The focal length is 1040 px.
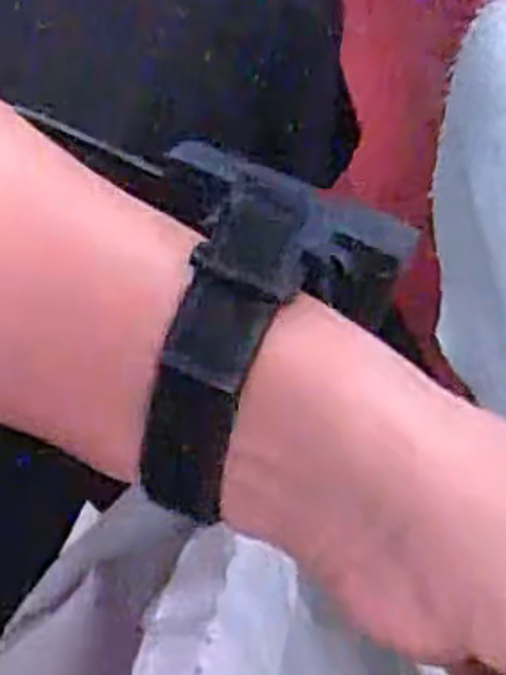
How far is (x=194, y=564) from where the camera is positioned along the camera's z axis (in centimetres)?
32.9

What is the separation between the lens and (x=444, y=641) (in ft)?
0.759

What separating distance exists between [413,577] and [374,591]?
0.011m

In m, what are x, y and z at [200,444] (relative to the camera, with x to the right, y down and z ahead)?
(-0.012, 0.025, 0.245)

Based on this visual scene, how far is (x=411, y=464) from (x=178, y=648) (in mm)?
129

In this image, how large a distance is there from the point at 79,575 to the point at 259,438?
166 millimetres

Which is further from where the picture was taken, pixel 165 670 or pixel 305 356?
pixel 165 670

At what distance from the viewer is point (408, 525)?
0.227m

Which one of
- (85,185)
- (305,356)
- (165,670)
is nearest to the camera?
(305,356)

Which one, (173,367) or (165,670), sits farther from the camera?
(165,670)

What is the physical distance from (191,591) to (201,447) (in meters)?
0.095

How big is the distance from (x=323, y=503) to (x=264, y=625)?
0.365 feet

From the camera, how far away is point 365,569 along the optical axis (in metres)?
0.237

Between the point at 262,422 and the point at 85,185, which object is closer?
the point at 262,422

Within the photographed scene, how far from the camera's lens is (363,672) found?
0.463 m

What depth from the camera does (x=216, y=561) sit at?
0.326 metres

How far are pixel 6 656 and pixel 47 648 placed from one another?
0.59 inches

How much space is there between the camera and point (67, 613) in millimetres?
368

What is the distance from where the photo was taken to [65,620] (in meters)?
0.367

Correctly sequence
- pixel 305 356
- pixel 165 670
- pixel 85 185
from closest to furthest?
pixel 305 356 → pixel 85 185 → pixel 165 670

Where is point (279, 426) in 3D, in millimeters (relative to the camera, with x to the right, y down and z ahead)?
(6, 20, 232)

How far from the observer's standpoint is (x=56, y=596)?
0.376 meters

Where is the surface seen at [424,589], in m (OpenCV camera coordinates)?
(0.038, 0.055, 0.230)
